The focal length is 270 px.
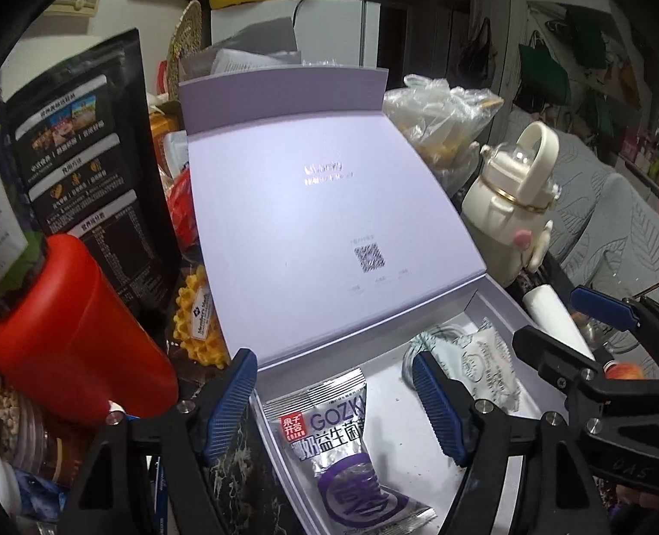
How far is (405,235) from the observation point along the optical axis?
8.13 inches

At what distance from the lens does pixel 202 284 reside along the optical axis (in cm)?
19.8

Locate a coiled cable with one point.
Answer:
(408, 365)

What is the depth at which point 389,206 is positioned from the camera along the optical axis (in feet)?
0.705

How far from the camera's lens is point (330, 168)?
0.218 m

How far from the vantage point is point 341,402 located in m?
0.144

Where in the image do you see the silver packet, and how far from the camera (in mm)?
[340, 448], 121 mm

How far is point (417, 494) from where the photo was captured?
0.421ft

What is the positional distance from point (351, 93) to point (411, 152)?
94mm

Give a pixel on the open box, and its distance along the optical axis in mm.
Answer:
(501, 312), 203 mm

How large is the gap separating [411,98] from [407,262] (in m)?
0.214

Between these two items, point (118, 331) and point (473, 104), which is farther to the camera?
point (473, 104)

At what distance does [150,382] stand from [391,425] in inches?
7.11

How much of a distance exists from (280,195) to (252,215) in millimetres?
28

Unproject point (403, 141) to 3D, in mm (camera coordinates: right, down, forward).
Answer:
(79, -137, 257)

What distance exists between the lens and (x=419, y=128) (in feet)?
0.860

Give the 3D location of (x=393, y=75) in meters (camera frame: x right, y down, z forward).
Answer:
(0.829, -2.566, 2.759)

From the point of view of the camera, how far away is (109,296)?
11.6cm

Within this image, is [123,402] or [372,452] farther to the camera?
[372,452]
